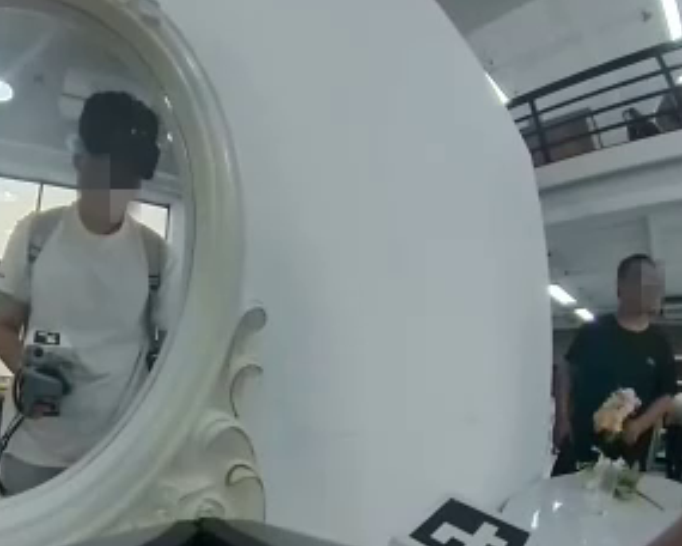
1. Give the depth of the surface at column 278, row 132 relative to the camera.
Approx. 0.491 meters
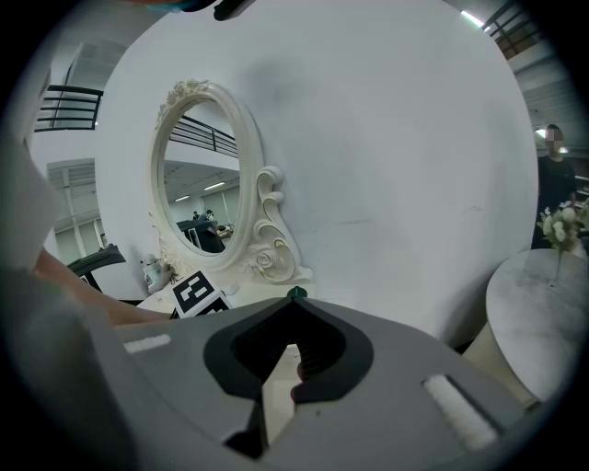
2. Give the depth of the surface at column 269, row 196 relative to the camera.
Approx. 0.330 meters
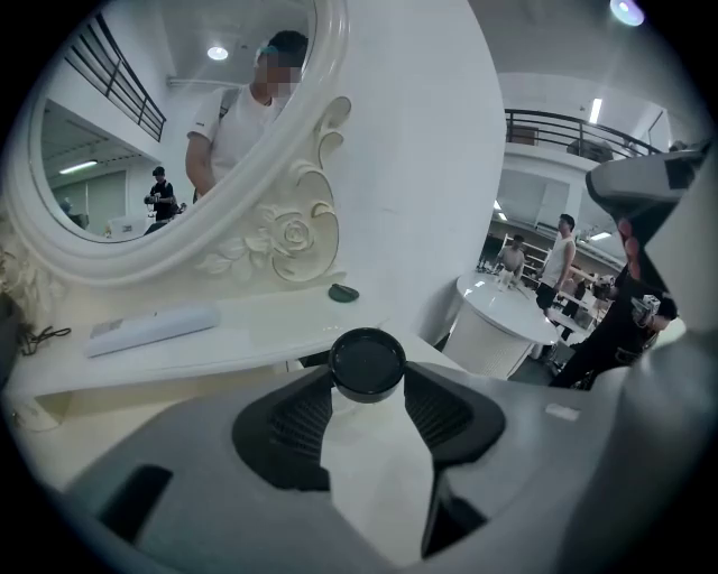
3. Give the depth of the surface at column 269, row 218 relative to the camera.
Approx. 0.208 meters
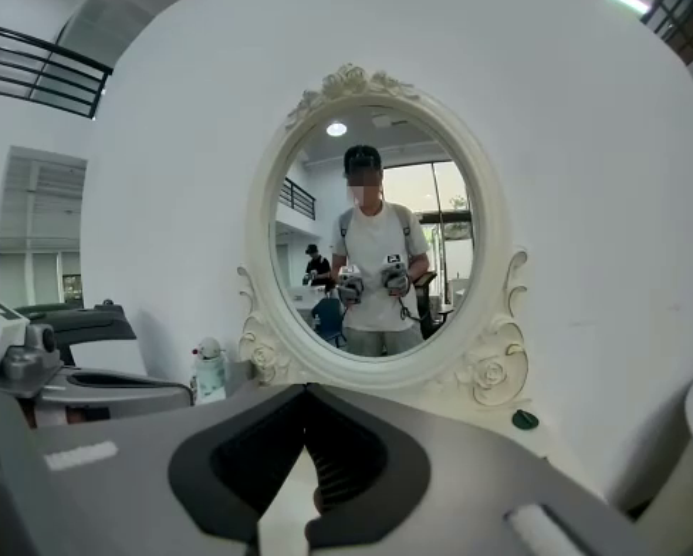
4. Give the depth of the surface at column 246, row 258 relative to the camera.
Approx. 0.484 meters
